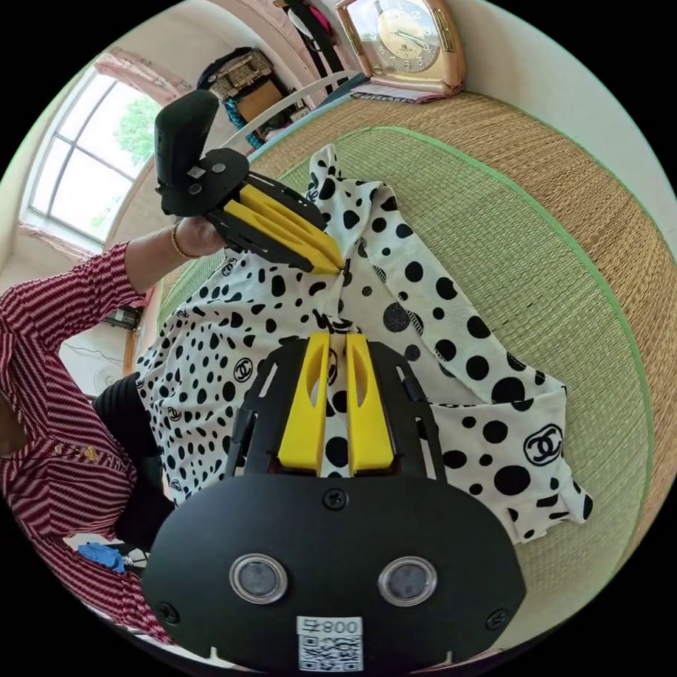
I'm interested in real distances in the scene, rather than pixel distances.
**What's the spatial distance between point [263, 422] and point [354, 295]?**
Approx. 17.0 centimetres

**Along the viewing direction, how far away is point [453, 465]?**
Approx. 13.4 centimetres

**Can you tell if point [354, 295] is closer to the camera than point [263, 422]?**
No

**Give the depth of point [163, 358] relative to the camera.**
Approx. 37.8 centimetres

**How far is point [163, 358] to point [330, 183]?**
Approx. 49.1 centimetres

